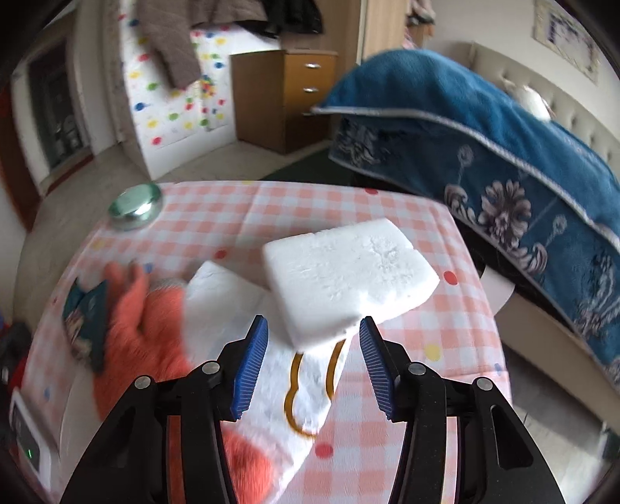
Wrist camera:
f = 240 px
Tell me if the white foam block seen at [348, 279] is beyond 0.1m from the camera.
yes

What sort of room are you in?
A bedroom.

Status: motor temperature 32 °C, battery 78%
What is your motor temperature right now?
32 °C.

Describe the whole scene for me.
My two gripper fingers point towards a white block on a table with a pink and white checked cover. A fuzzy red-orange item and a round, shiny greenish tin are also on the table. Behind it are a bed with a blue floral cover, a brown chest of drawers and some hanging clothes.

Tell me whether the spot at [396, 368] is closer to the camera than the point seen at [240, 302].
yes

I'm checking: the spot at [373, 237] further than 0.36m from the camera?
no

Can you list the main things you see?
A white block, red-orange plush item, round metallic tin, table, bed and drawers.

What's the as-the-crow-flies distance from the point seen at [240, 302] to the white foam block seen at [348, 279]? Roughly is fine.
About 0.07m.

